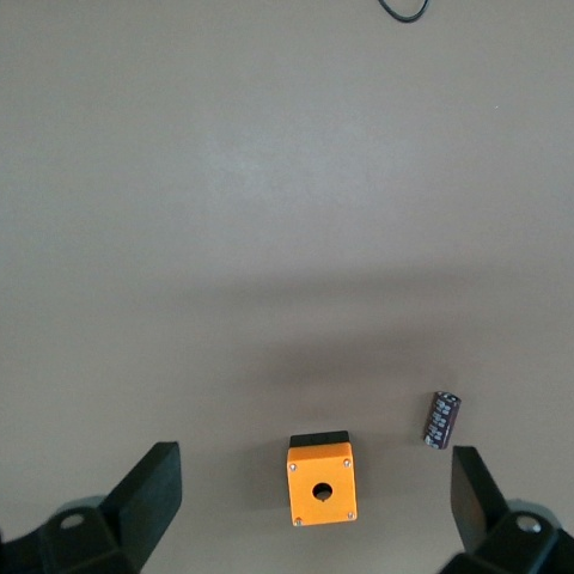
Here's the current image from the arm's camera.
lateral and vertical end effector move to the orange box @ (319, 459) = Left 2.0 cm, down 16.4 cm
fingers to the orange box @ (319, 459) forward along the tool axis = 32.1 cm
